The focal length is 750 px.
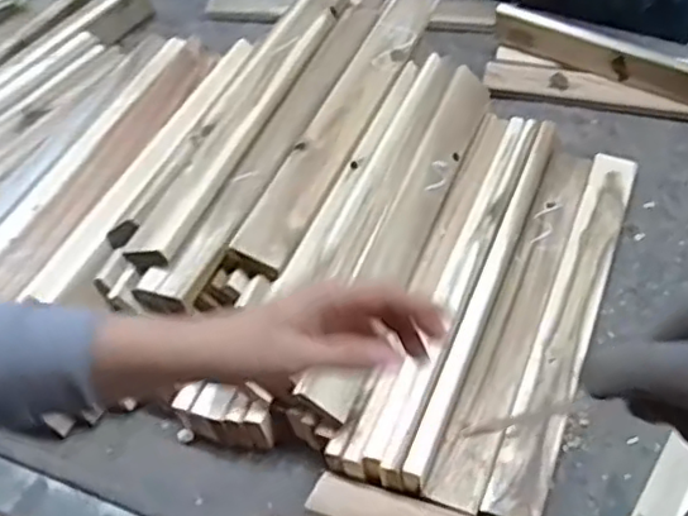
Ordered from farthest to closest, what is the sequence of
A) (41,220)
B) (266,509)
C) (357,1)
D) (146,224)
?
(357,1) > (41,220) > (146,224) > (266,509)

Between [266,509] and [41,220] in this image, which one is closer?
[266,509]

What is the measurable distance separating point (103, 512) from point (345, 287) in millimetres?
376

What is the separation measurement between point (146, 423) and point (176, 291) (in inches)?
5.74

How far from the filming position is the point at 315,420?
651 mm

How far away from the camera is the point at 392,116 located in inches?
32.64

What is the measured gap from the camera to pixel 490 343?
0.702 m

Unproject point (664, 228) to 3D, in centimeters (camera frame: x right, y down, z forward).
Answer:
(36.3, -3.4, 80.9)

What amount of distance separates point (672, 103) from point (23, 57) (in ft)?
2.717

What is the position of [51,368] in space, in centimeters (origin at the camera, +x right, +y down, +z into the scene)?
(-15.8, 6.3, 44.6)

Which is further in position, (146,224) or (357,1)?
(357,1)

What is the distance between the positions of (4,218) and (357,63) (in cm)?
39.5

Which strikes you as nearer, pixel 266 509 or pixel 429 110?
pixel 266 509

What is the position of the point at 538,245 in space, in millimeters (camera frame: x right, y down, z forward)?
(209, -12, 783)

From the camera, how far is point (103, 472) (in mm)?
704

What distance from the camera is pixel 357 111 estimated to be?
82.5 cm

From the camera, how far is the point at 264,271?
2.323 ft

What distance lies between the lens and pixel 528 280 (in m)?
0.757

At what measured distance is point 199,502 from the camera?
0.670m

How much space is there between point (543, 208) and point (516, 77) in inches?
9.12

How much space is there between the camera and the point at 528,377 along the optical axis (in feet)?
2.231

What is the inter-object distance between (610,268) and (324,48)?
1.322ft

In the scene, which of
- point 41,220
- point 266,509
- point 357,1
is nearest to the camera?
point 266,509
